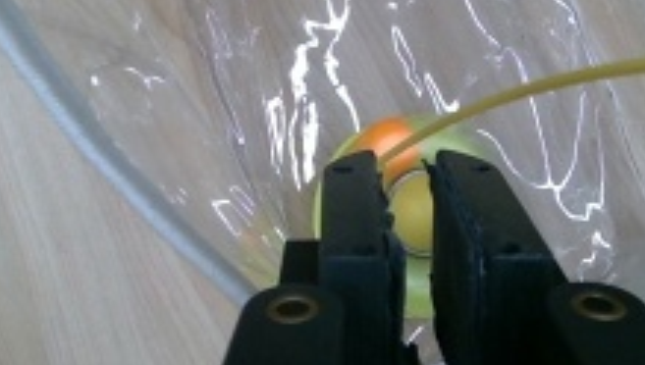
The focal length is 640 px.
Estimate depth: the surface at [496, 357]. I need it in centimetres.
8.0 centimetres.
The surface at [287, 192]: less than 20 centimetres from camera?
no
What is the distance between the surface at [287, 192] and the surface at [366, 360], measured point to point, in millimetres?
234 millimetres or so.
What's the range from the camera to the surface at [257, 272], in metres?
It's about 0.310 metres away.
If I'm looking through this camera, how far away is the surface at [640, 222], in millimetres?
322 millimetres from the camera.
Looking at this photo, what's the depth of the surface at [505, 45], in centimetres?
32.9 centimetres or so.
